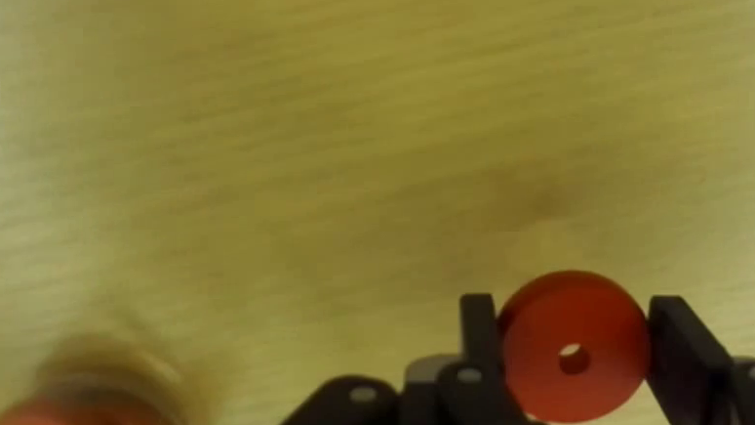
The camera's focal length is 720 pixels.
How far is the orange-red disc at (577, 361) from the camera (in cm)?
17.1
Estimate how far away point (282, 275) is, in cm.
20.5
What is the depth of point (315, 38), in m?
0.18
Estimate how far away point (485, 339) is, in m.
0.14
